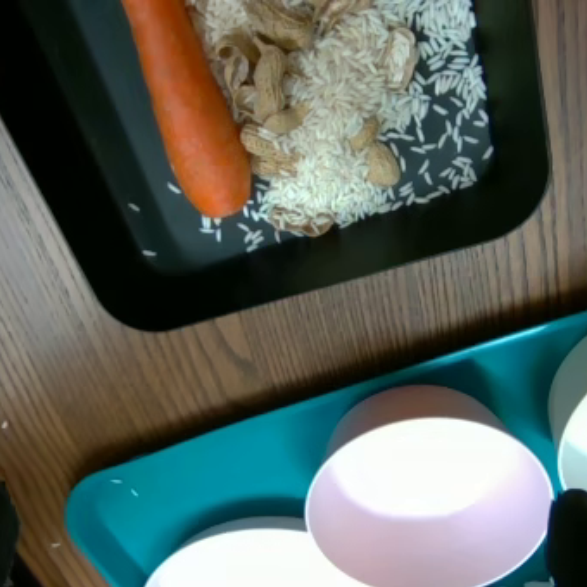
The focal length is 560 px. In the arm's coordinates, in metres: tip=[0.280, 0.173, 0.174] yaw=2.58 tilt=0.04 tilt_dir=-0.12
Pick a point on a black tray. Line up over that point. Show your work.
Black tray: pixel (76, 113)
Spot straight below the gripper: (295, 210)
Offset right in the image ≈ -0.094 m
Offset up in the image ≈ 0.040 m
Image right, in the arm's axes = (cos(yaw), sin(yaw)) = (cos(2.58), sin(2.58)) = (-0.846, 0.533)
Image up, in the arm's axes = (-sin(yaw), cos(yaw)) = (-0.533, -0.846)
Move = offset right × image right + offset up × image up = -0.094 × (-0.846, 0.533) + 0.040 × (-0.533, -0.846) = (0.058, -0.084) m
New position = tip + move = (0.280, 0.173) + (0.058, -0.084) = (0.338, 0.089) m
Distance to move = √(0.058² + (-0.084)²) = 0.102 m
Lined up to begin with (within 0.02 m)? 0.102 ≥ 0.02, so no
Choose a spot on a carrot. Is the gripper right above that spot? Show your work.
Carrot: pixel (209, 163)
Spot straight below the gripper: (295, 210)
Offset right in the image ≈ -0.033 m
Offset up in the image ≈ 0.025 m
Image right, in the arm's axes = (cos(yaw), sin(yaw)) = (cos(2.58), sin(2.58)) = (-0.846, 0.533)
Image up, in the arm's axes = (-sin(yaw), cos(yaw)) = (-0.533, -0.846)
Move = offset right × image right + offset up × image up = -0.033 × (-0.846, 0.533) + 0.025 × (-0.533, -0.846) = (0.015, -0.039) m
New position = tip + move = (0.280, 0.173) + (0.015, -0.039) = (0.295, 0.134) m
Distance to move = √(0.015² + (-0.039)²) = 0.042 m
Lined up (within 0.02 m)? 0.042 ≥ 0.02, so no
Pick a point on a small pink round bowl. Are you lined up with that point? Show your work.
Small pink round bowl: pixel (432, 492)
Spot straight below the gripper: (295, 210)
Offset right in the image ≈ 0.082 m
Offset up in the image ≈ -0.164 m
Image right, in the arm's axes = (cos(yaw), sin(yaw)) = (cos(2.58), sin(2.58)) = (-0.846, 0.533)
Image up, in the arm's axes = (-sin(yaw), cos(yaw)) = (-0.533, -0.846)
Move = offset right × image right + offset up × image up = 0.082 × (-0.846, 0.533) + (-0.164) × (-0.533, -0.846) = (0.018, 0.182) m
New position = tip + move = (0.280, 0.173) + (0.018, 0.182) = (0.298, 0.355) m
Distance to move = √(0.018² + 0.182²) = 0.183 m
Lined up (within 0.02 m)? 0.183 ≥ 0.02, so no
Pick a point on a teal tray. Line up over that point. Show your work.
Teal tray: pixel (230, 475)
Spot straight below the gripper: (295, 210)
Offset right in the image ≈ -0.036 m
Offset up in the image ≈ -0.163 m
Image right, in the arm's axes = (cos(yaw), sin(yaw)) = (cos(2.58), sin(2.58)) = (-0.846, 0.533)
Image up, in the arm's axes = (-sin(yaw), cos(yaw)) = (-0.533, -0.846)
Move = offset right × image right + offset up × image up = -0.036 × (-0.846, 0.533) + (-0.163) × (-0.533, -0.846) = (0.117, 0.119) m
New position = tip + move = (0.280, 0.173) + (0.117, 0.119) = (0.397, 0.292) m
Distance to move = √(0.117² + 0.119²) = 0.167 m
Lined up to begin with (within 0.02 m)? 0.167 ≥ 0.02, so no
